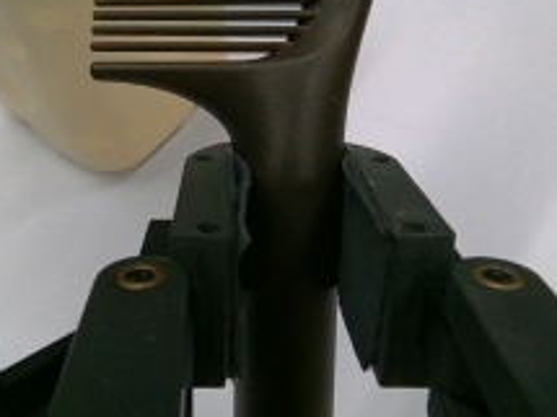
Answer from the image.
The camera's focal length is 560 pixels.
Operator: How far away from the viewer does the cup seen at (24,24) sit?
Robot: 0.147 metres
Operator: The point at (509,40) — depth?
Robot: 0.262 metres
Operator: Between the comb handle seen at (288,218) and the point at (99,322), what's closest to the camera?
Robot: the point at (99,322)
